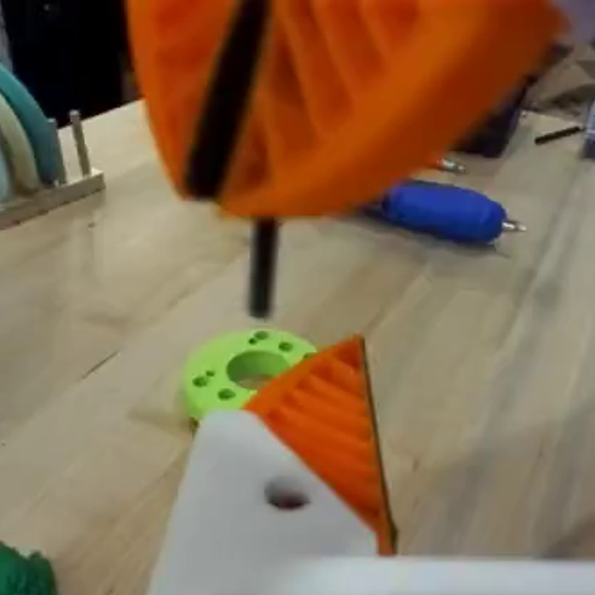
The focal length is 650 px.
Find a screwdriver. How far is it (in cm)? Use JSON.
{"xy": [448, 213], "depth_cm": 58.0}
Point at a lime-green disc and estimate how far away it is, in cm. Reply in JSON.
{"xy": [241, 358], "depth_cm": 41.2}
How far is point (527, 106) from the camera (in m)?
0.959
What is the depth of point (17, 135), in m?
0.518
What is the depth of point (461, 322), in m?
0.497
